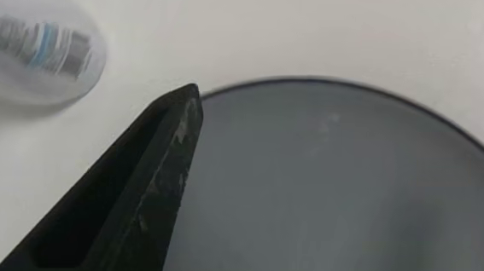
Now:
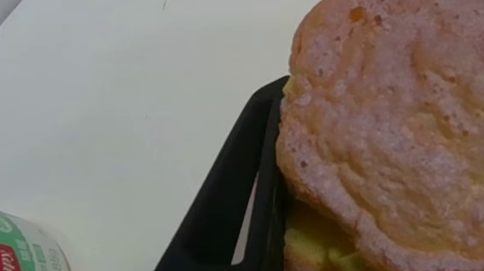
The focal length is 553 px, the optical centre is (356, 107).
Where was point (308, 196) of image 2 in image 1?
out of view
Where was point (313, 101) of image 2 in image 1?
out of view
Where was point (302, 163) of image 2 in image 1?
out of view
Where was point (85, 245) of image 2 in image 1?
out of view
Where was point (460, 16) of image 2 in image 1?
out of view
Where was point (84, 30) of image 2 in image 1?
out of view
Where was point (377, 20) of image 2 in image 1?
out of view
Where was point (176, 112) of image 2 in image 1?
out of view
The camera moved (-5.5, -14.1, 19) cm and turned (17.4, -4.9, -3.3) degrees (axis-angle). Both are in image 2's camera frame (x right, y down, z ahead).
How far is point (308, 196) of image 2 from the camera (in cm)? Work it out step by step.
Match in image 1: out of view, so can't triangulate
Estimated depth ~ 8.7 cm
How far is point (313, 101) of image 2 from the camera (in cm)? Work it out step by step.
Match in image 1: out of view, so can't triangulate
Estimated depth ~ 9.0 cm
